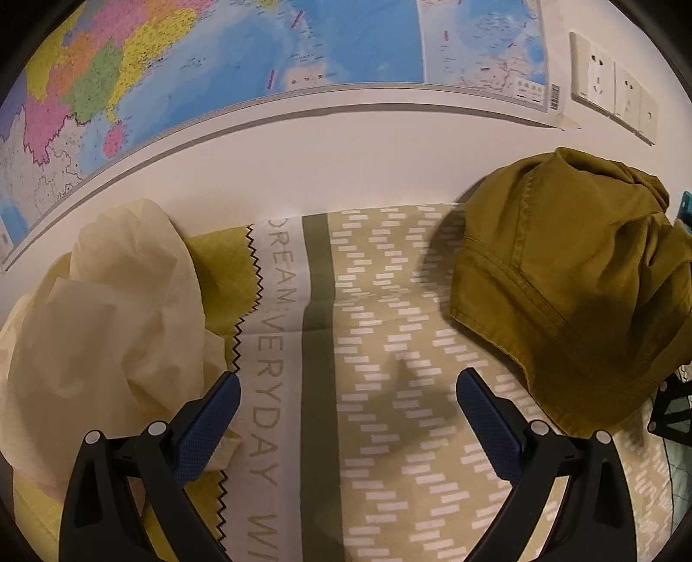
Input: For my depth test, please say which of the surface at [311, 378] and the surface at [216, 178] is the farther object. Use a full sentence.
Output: Comparing the surface at [311, 378] with the surface at [216, 178], the object at greater depth is the surface at [216, 178].
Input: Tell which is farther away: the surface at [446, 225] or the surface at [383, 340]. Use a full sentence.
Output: Of the surface at [446, 225] and the surface at [383, 340], the more distant from the viewpoint is the surface at [446, 225].
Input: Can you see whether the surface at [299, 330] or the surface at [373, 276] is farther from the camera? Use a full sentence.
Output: From the camera's viewpoint, the farther of the surface at [299, 330] and the surface at [373, 276] is the surface at [373, 276].
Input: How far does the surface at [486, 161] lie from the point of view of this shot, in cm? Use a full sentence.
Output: The distance between the camera and the surface at [486, 161] comes out to 19.8 cm.
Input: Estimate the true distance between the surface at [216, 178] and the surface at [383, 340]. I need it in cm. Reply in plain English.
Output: Straight-line distance, the surface at [216, 178] to the surface at [383, 340]: 20.3 cm.
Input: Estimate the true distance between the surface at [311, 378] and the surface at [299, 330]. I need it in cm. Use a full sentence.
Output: The Euclidean distance from the surface at [311, 378] to the surface at [299, 330] measures 3.8 cm.
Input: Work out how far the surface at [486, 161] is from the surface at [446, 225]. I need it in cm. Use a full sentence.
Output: The surface at [446, 225] lies at a distance from the surface at [486, 161] of about 7.5 cm.
